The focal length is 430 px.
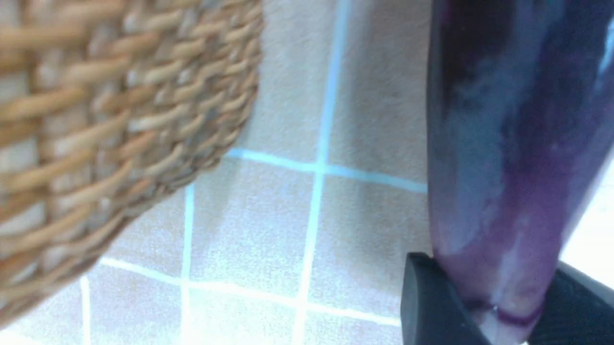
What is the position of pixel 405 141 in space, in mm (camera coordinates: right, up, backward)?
(24, 9, -110)

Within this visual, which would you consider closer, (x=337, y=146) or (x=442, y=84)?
(x=442, y=84)

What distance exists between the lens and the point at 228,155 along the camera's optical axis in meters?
0.122

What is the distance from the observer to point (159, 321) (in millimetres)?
155

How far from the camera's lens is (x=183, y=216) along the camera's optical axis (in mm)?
134

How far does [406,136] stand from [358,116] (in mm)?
13

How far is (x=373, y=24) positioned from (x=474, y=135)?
0.039 metres

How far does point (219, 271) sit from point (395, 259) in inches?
2.21

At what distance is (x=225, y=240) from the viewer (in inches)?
5.29

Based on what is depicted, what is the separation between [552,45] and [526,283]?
4.9 cm

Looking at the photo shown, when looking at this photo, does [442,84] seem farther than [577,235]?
No

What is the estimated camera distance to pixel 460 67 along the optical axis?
7.3 cm

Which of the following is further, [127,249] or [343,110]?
[127,249]

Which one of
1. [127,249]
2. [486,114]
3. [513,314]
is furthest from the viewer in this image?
[127,249]

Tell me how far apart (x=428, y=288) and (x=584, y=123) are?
0.045 metres

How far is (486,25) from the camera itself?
0.068 m

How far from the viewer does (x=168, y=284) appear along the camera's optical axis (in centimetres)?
14.7

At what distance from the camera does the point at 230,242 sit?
0.134 meters

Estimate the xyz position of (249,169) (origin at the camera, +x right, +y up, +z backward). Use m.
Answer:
(-0.017, 0.002, -0.122)

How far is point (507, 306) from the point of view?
3.67 inches

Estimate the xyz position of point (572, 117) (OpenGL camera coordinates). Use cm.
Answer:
(4.1, 0.9, -6.8)

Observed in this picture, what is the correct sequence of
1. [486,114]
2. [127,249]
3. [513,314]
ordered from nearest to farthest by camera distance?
[486,114] < [513,314] < [127,249]
